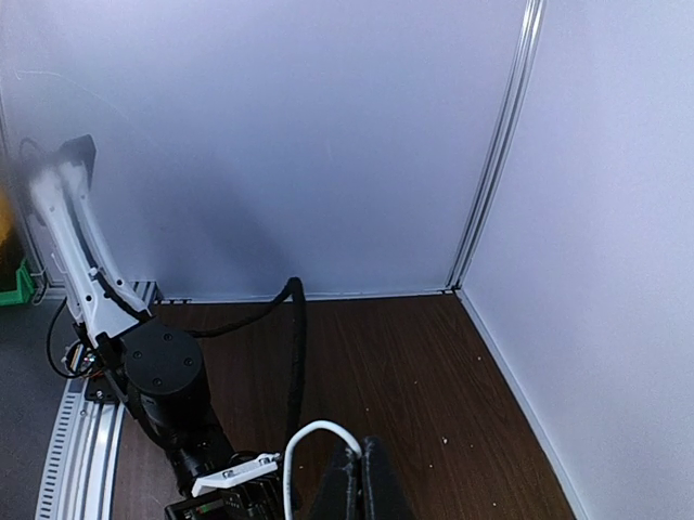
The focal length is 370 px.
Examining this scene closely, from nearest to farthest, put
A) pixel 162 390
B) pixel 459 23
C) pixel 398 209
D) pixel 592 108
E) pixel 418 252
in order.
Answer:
1. pixel 162 390
2. pixel 592 108
3. pixel 459 23
4. pixel 398 209
5. pixel 418 252

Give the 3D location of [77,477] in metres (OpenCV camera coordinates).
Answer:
(-0.412, 0.330, 0.375)

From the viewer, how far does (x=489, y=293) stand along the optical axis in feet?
2.576

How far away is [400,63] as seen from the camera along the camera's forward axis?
58.1 cm

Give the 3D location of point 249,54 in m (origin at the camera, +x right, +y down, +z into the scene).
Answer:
(-0.167, -0.331, 0.521)

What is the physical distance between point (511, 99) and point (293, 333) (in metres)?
0.635

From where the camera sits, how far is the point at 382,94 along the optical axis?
0.612m

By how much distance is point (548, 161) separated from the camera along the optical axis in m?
0.588

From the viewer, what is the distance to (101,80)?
475 millimetres

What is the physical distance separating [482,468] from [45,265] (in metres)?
0.974

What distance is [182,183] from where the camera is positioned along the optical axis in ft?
2.061

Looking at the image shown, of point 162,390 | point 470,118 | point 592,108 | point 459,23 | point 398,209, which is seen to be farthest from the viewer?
point 398,209

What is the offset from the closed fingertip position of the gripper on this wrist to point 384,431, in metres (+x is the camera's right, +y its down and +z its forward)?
(0.050, 0.228, 0.459)

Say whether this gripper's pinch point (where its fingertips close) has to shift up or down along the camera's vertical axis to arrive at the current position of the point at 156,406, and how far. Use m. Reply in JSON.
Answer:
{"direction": "down", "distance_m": 0.047}

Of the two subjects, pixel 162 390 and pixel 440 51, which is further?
pixel 440 51

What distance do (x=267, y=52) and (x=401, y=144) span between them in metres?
0.302

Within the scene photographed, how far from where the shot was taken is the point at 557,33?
1.655 feet

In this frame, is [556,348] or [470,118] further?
[470,118]

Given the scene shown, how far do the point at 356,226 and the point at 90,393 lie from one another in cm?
61.2

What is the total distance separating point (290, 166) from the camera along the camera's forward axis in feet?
2.160

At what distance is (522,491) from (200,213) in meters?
0.765

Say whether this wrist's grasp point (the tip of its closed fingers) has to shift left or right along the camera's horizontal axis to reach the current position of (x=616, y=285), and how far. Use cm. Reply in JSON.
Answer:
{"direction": "right", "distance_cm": 39.1}

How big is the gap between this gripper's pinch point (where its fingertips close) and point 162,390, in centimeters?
16.9

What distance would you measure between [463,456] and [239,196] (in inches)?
24.06

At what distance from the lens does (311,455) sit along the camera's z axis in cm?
50.1

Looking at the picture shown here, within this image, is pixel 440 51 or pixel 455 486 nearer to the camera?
pixel 455 486

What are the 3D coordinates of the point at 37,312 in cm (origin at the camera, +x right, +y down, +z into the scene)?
(-69.1, 12.0, 59.5)
